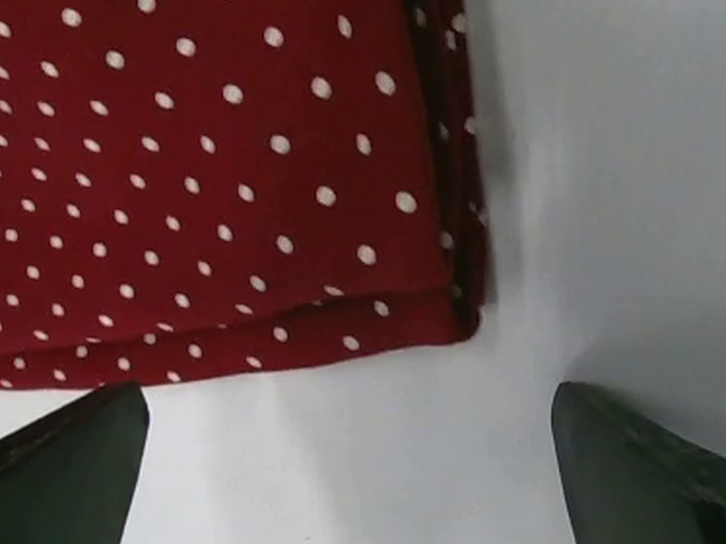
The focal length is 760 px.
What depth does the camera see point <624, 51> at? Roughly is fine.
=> Point <624, 51> appears at a camera distance of 12 cm.
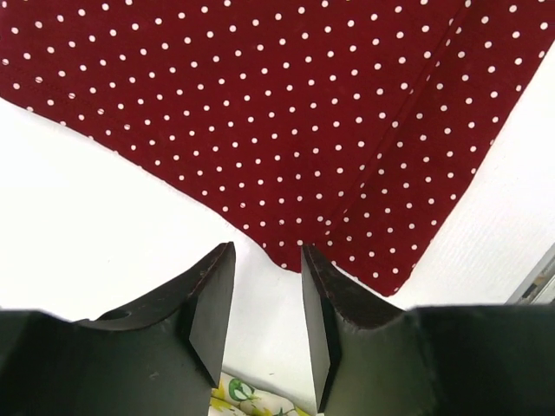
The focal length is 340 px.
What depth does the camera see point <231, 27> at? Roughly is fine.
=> Point <231, 27> appears at a camera distance of 18 cm.
